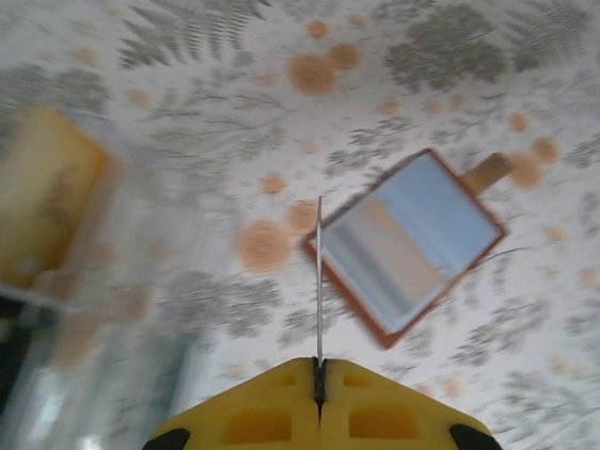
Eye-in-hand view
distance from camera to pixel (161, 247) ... 0.307m
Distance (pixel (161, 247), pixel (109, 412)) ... 0.113m
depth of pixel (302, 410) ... 0.068m
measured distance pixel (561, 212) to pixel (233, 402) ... 0.408m
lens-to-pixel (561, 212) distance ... 0.384m
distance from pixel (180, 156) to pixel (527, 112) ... 0.346m
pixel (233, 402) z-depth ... 0.072m
